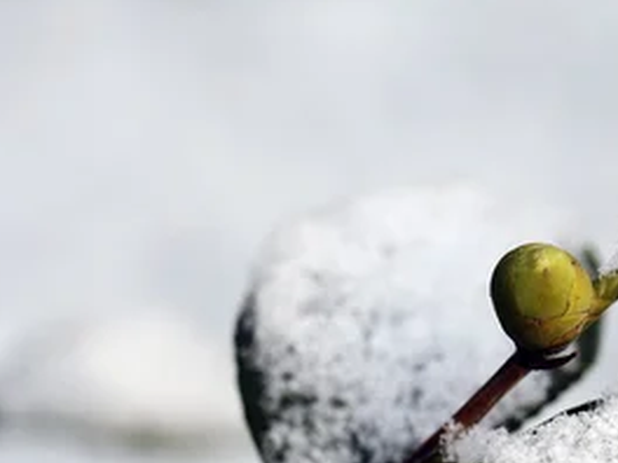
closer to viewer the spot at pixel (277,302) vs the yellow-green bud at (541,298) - the yellow-green bud at (541,298)
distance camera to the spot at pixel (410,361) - 15.1 inches
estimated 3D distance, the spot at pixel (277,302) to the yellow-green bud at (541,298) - 4.0 inches
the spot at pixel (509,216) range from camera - 15.9 inches
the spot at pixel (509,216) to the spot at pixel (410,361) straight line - 1.5 inches
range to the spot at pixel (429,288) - 15.5 inches
